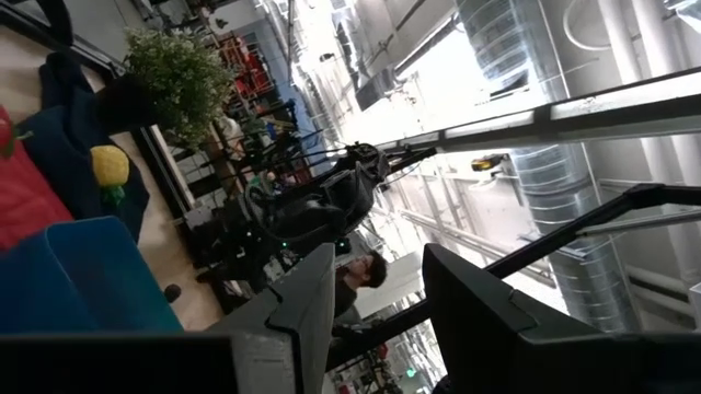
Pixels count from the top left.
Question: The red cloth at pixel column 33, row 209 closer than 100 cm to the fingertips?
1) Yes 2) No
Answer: 1) Yes

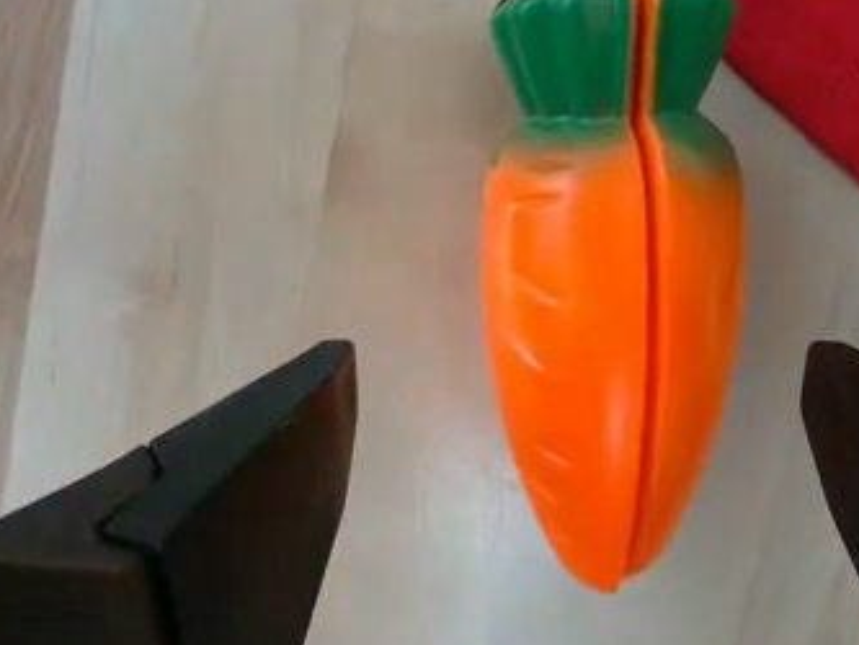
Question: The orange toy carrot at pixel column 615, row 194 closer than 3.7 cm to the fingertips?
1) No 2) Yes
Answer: 2) Yes

